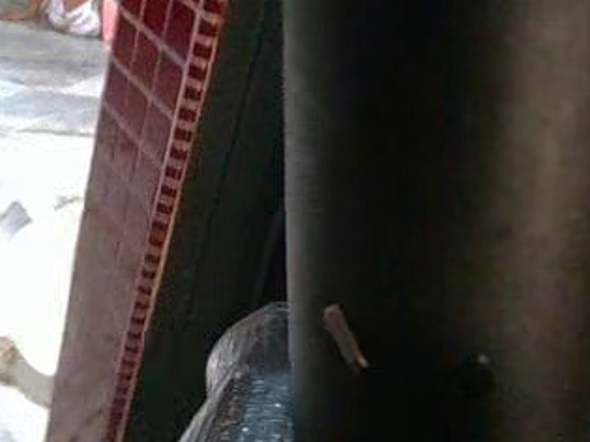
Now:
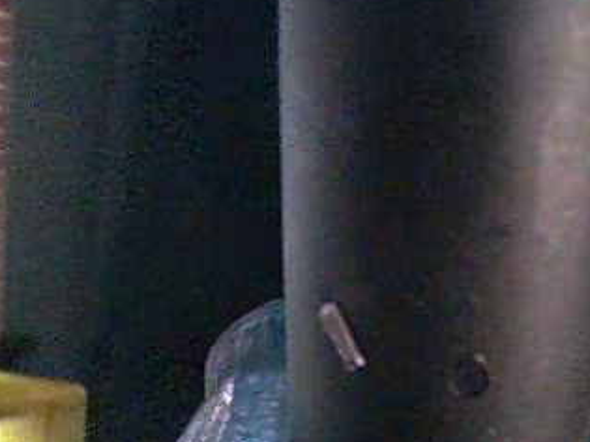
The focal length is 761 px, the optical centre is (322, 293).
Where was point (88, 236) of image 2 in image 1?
[257, 268]
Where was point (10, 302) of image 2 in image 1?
[174, 318]
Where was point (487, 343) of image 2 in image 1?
on the gripper
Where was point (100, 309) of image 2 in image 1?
hidden
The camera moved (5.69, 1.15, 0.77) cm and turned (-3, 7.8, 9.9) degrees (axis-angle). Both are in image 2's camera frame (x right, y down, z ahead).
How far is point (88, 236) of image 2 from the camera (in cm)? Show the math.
Same point in image 1: (257, 268)
Lens distortion: small
Without the rotation = (257, 268) rotated by (3, -7.8, -9.9) degrees = (144, 248)
Disparity in x = 144 − 88 = 56 px
Pixels from centre = 144 − 322 = -178 px
Depth = (focal length × move right − pixels from centre × move ahead) / disparity = (761 × 5.69 − (-178) × 0.77) / 56 = (4330.09 − (-137.06)) / 56 = 4467.15 / 56 = 79.8 cm
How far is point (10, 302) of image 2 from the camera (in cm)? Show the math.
Same point in image 1: (174, 318)
Lens distortion: small
Without the rotation = (174, 318) rotated by (3, -7.8, -9.9) degrees = (67, 314)
Disparity in x = 67 − 10 = 57 px
Pixels from centre = 67 − 322 = -255 px
Depth = (focal length × move right − pixels from centre × move ahead) / disparity = (761 × 5.69 − (-255) × 0.77) / 57 = (4330.09 − (-196.35)) / 57 = 4526.44 / 57 = 79.4 cm
